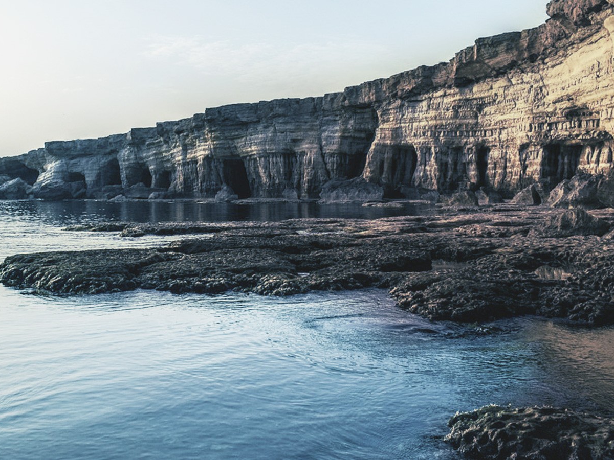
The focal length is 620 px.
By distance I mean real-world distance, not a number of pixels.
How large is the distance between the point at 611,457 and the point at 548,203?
137ft

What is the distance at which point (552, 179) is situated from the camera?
172ft

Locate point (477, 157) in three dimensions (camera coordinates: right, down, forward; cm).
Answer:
(1636, -706, 6197)

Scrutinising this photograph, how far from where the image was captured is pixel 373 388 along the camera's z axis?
8346mm

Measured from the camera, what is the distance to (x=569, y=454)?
598 cm

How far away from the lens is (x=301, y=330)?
11.6 metres

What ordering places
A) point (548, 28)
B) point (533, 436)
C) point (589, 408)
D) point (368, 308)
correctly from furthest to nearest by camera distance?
point (548, 28) → point (368, 308) → point (589, 408) → point (533, 436)

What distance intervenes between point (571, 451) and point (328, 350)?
4.74m

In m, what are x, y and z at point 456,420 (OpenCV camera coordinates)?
(1.62, 2.09, 6.99)

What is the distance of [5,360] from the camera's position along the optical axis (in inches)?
380

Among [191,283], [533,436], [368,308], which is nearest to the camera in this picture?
[533,436]

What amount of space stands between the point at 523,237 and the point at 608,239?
2928mm

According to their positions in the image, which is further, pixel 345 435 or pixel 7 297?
pixel 7 297

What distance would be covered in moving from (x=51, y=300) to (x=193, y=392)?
27.2ft

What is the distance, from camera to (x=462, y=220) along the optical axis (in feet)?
112

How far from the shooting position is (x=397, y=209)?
52072 millimetres

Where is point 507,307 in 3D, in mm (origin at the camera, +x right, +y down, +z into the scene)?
(3850, 1510, 12450)

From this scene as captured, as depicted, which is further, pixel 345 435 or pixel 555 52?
pixel 555 52

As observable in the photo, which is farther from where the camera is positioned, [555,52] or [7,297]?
[555,52]

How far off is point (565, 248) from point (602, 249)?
0.96 meters

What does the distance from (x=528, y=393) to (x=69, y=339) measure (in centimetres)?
766

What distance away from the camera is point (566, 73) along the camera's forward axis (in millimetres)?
47368

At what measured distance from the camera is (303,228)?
33.5 meters
